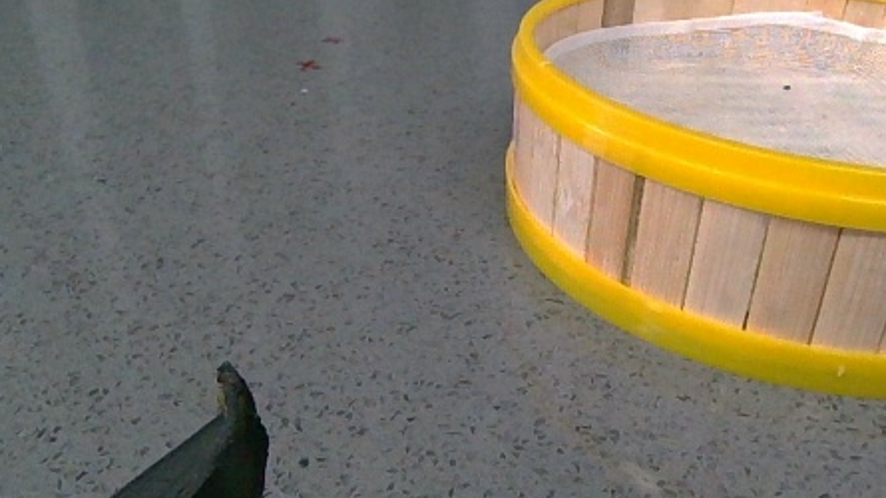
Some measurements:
How deep is the yellow-rimmed wooden steamer basket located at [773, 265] relative to the fingertips, in the gripper's pointing direction?
~4.1 inches
Does the extended centerline of the gripper come within 2 inches of the yellow-rimmed wooden steamer basket?
no
